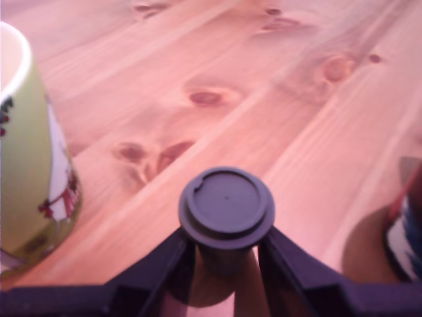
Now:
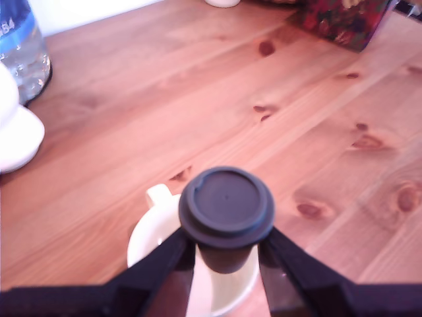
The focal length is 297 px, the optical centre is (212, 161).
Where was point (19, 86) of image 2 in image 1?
out of view
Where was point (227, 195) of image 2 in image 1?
moved
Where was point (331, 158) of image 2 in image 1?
[235, 43]
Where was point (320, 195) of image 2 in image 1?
[220, 81]
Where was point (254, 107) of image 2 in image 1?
[135, 8]
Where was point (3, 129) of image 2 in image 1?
out of view
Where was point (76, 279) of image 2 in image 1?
out of view
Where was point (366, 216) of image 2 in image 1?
[284, 93]
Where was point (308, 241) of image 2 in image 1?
[204, 131]
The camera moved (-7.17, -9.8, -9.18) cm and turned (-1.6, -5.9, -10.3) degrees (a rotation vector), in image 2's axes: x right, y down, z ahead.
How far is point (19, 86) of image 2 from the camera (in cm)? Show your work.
In image 1: out of view, so can't triangulate
Depth ≈ 33.4 cm
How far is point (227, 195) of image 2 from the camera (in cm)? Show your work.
In image 1: it moved, so can't triangulate
Depth ≈ 11.1 cm
